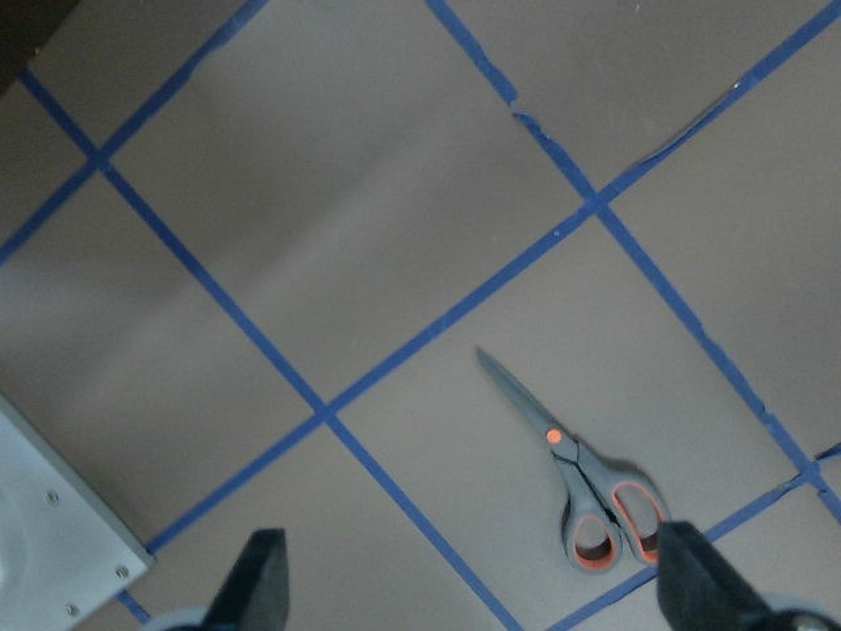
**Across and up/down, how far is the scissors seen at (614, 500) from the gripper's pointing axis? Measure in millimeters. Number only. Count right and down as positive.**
[113, 89]

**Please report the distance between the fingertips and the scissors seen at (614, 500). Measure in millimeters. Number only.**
278

